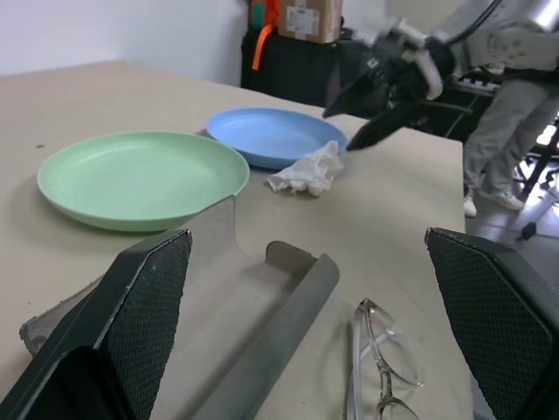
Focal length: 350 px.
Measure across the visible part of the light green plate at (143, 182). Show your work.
True span ≈ 17.3 cm
Opposite edges: (37, 182), (246, 182)
Span in the image = 246 - 37 = 209 px
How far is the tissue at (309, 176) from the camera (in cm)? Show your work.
True span ≈ 4.3 cm
Opposite edges: (300, 159), (320, 195)
Span in the image = √((320 - 300)² + (195 - 159)²) = 41 px
Distance from the camera = focal length · true span / span in the image = 350 · 4.3 / 41 = 36.7 cm
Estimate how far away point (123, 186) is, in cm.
32.3
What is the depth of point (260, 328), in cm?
21.5
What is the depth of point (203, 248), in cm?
24.2
